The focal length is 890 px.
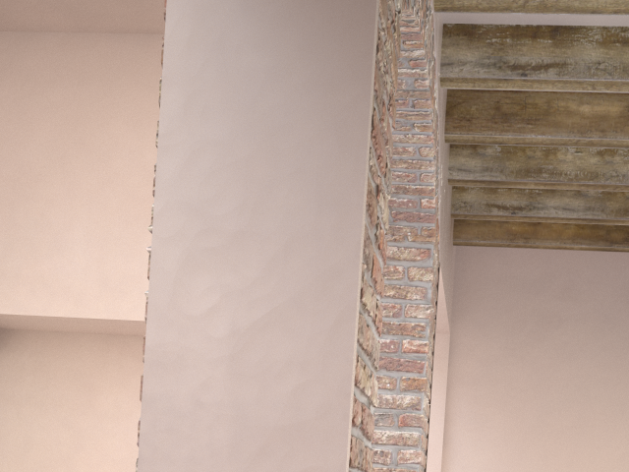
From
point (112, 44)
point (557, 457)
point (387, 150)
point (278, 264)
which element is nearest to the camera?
point (278, 264)

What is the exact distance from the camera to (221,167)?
174cm

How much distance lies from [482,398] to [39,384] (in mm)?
3573

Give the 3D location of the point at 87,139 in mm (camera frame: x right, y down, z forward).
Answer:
(-1599, -635, 6975)

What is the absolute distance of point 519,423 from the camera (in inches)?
232

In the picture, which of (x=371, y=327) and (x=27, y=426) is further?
(x=27, y=426)

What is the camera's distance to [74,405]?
718 centimetres

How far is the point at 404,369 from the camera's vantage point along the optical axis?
3.79 m

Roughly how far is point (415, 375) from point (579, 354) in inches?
100

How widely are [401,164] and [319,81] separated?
6.30 feet

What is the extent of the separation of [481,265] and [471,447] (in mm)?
1250

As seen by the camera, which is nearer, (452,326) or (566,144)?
(566,144)

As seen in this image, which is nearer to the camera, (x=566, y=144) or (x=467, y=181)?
(x=566, y=144)

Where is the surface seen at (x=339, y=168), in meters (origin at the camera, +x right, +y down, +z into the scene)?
(0.05, -0.11, 1.70)

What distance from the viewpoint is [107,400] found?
714 centimetres

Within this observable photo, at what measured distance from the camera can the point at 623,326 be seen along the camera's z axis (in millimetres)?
5941

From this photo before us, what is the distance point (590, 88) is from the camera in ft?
11.7

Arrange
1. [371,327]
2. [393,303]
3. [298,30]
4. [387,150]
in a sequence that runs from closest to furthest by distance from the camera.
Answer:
[298,30] → [371,327] → [387,150] → [393,303]

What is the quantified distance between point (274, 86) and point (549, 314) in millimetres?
4658

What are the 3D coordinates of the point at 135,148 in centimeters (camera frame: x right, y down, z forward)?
(-126, -57, 689)

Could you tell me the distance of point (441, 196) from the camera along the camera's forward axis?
4173mm

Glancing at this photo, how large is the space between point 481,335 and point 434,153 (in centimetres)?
270

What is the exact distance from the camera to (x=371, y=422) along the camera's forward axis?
1925 mm
